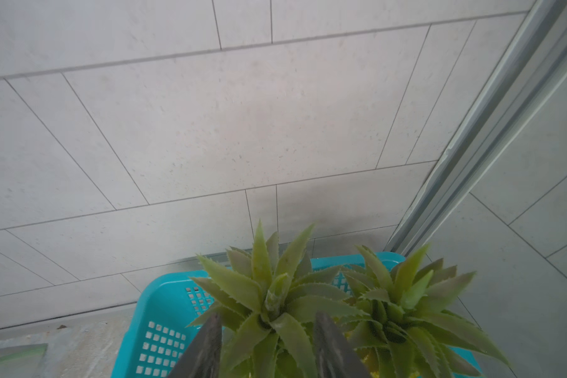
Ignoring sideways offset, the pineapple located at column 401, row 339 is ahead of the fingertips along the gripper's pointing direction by 1.3 inches.
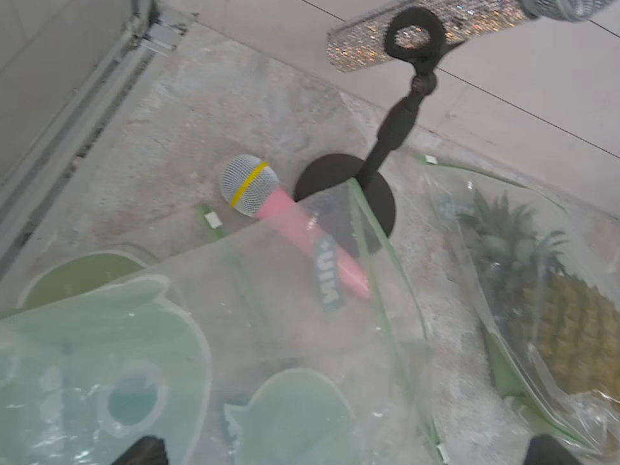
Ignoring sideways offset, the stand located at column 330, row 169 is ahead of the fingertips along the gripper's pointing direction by 14.1 inches.
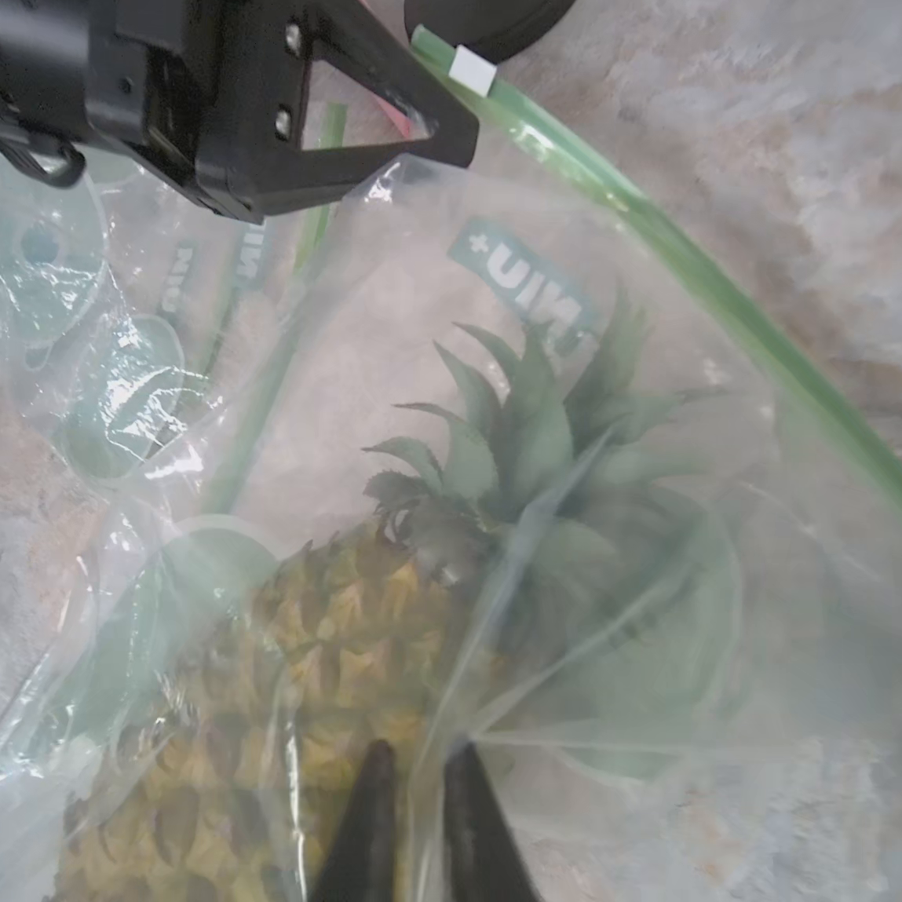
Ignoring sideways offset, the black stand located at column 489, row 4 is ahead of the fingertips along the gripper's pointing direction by 12.8 inches.
